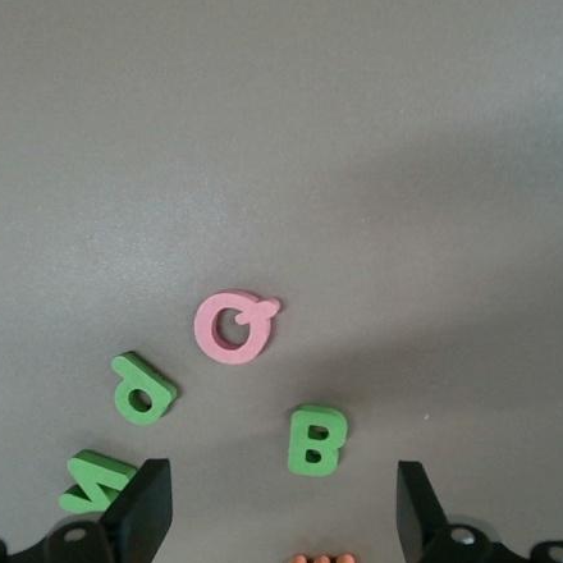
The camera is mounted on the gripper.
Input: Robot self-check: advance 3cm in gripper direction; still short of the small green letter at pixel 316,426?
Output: Yes.
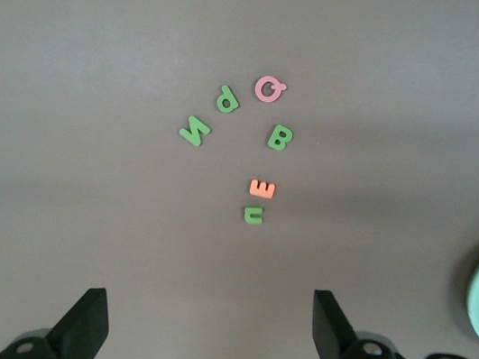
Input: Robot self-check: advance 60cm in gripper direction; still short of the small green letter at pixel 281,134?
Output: No.
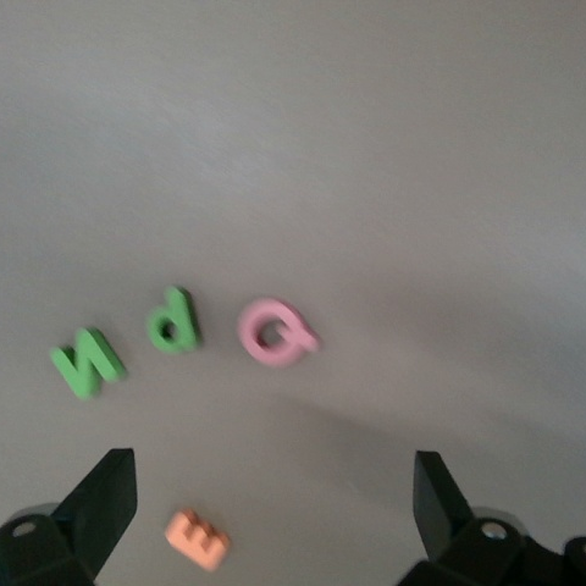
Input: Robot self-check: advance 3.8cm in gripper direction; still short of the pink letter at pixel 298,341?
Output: Yes.
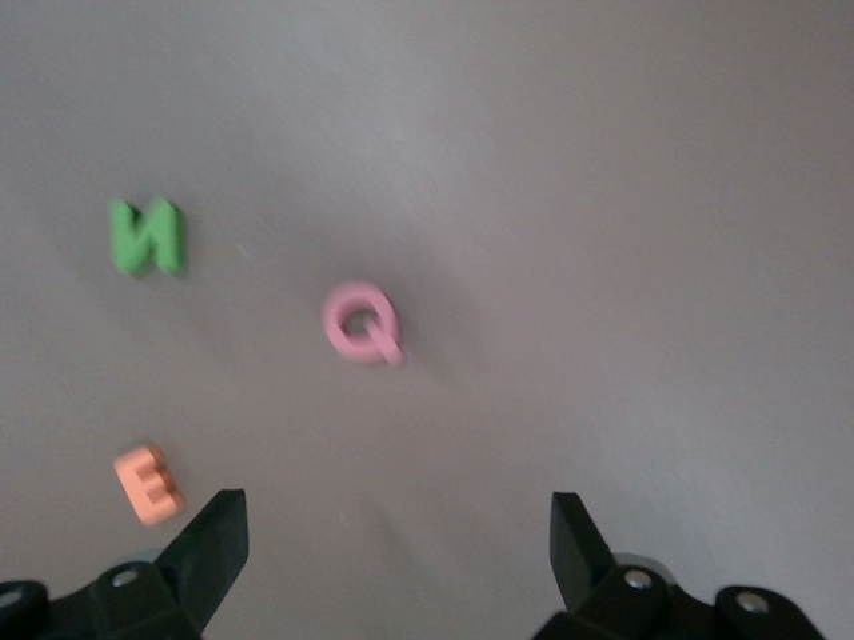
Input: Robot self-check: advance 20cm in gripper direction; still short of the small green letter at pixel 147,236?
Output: No.
